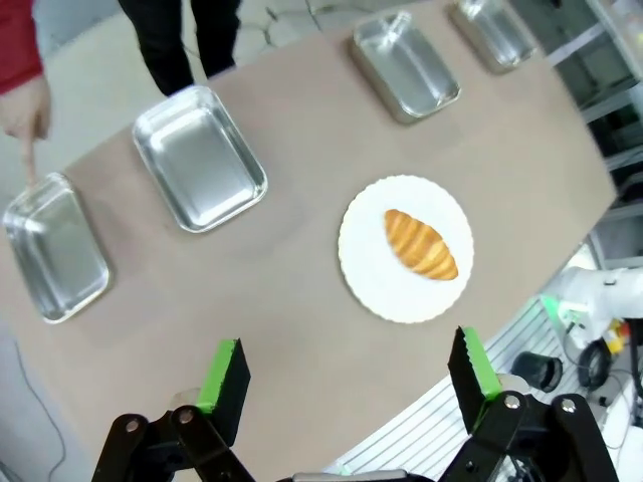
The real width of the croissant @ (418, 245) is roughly 6.6 cm.
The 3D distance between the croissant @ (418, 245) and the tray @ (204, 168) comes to 32.4 cm.
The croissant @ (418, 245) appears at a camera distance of 50.7 cm.
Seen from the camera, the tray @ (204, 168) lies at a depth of 49.2 cm.
